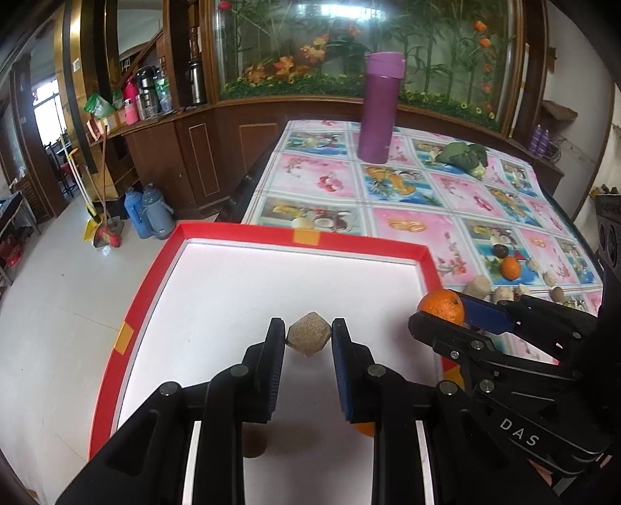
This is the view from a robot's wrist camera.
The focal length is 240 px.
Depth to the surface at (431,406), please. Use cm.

6.2 centimeters

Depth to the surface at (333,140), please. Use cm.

48.5 centimeters

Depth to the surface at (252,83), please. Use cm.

102.3 centimeters

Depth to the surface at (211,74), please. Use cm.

92.4 centimeters

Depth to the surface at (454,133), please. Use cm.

103.0 centimeters

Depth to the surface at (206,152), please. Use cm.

123.9 centimeters

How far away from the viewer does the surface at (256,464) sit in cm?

11.3 centimeters

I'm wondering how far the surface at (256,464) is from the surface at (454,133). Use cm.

153.6 centimeters

